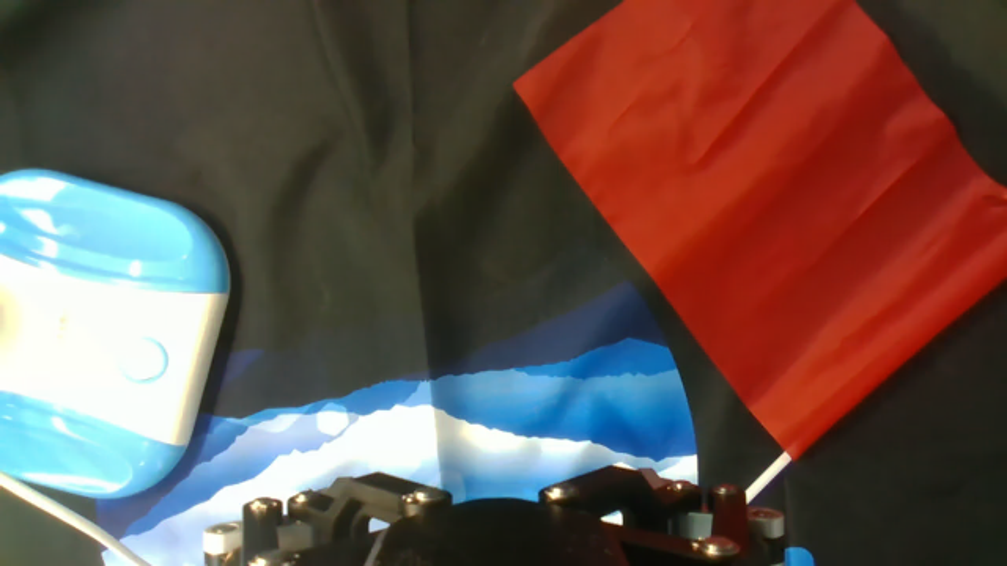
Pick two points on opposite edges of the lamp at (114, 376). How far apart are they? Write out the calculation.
Physical span ≈ 17.2 cm
Opposite edges: (114, 189), (114, 496)
Span in pixels = 496 - 189 = 307 px
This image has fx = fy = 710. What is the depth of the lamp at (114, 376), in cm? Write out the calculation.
Depth = focal length · physical span / span in pixels = 710 · 17.2 / 307 = 39.8 cm
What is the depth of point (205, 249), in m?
0.40
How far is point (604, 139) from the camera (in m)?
0.42
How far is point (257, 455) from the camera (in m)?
0.42
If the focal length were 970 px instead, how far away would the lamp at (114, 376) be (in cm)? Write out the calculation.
Depth = focal length · physical span / span in pixels = 970 · 17.2 / 307 = 54.3 cm
